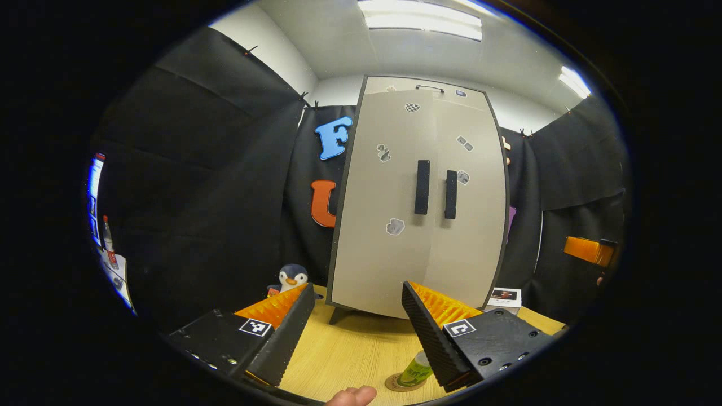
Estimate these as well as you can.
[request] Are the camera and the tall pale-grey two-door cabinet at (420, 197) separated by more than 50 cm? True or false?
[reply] false
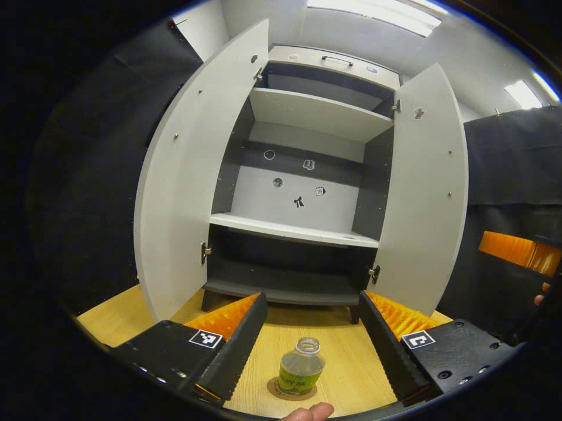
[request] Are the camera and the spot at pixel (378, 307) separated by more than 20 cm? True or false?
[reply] false
